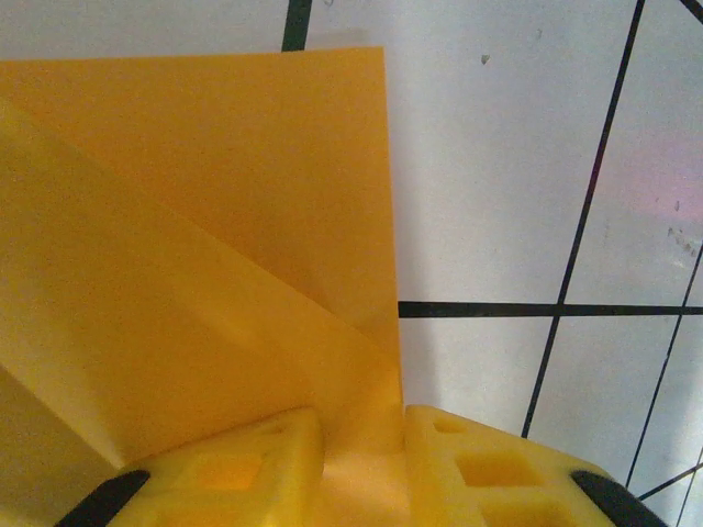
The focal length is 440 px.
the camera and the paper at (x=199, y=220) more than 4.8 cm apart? yep
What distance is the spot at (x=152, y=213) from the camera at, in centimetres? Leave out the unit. 6.4
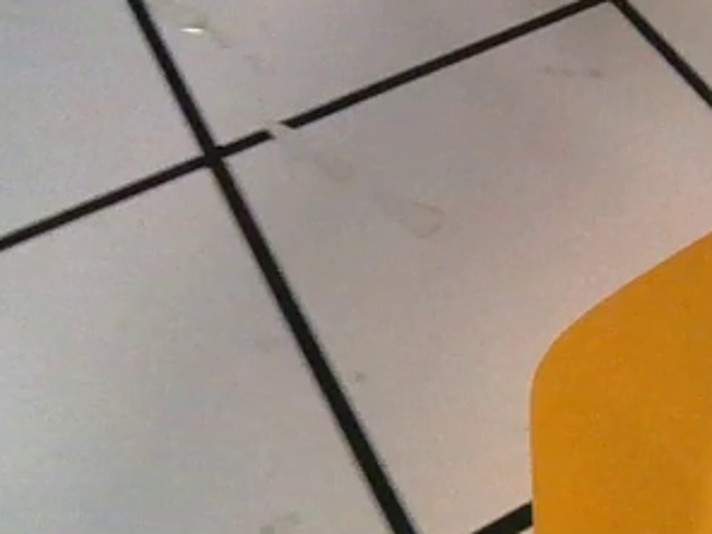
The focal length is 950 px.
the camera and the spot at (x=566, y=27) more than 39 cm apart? nope
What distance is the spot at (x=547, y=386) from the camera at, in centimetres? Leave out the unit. 16.1
